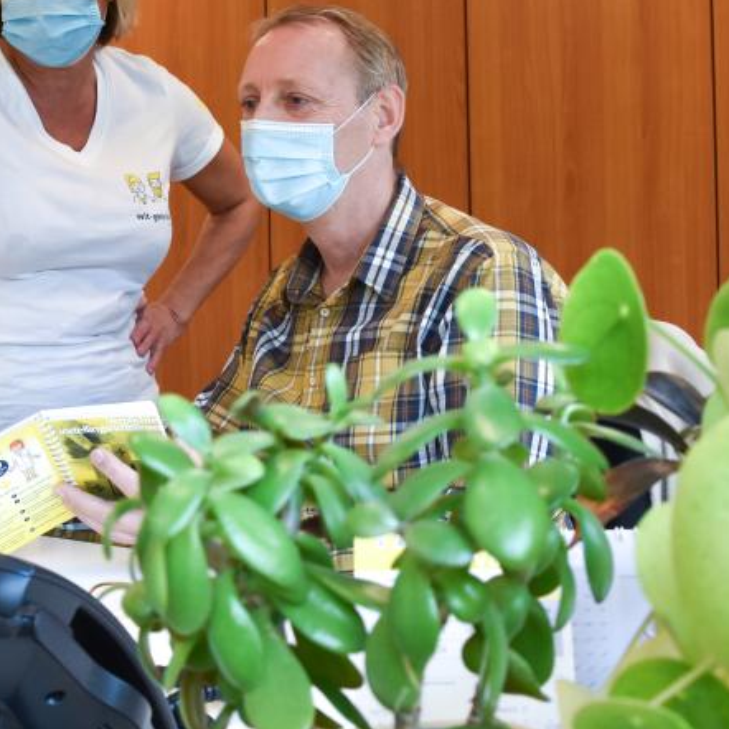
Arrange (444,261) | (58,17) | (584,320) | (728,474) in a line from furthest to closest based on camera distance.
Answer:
1. (58,17)
2. (444,261)
3. (584,320)
4. (728,474)

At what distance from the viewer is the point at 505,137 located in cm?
315

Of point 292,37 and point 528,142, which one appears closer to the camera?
point 292,37

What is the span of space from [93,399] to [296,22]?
2.15 ft

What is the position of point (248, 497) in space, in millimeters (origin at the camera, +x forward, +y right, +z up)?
(413, -34, -38)

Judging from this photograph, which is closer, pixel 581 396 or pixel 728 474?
pixel 728 474

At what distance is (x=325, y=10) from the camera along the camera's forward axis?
6.74 ft

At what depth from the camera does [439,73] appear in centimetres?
328

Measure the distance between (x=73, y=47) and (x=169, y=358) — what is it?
1769mm

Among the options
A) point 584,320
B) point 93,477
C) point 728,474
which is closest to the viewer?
point 728,474

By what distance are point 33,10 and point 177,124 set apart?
309 mm

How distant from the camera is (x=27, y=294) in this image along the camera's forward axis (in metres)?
2.13

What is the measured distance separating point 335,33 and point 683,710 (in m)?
1.79

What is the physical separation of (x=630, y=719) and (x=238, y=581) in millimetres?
148

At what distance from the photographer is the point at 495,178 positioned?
318cm

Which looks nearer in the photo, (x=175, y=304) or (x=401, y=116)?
(x=401, y=116)

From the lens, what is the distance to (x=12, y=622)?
679 millimetres

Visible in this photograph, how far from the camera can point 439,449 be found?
5.61ft

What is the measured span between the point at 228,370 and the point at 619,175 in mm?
1206

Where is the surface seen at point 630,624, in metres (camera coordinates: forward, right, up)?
(0.77, 0.14, -0.14)

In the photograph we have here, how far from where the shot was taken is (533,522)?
14.7 inches

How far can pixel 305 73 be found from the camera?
2040 mm

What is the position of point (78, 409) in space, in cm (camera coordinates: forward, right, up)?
(147, -30, -5)
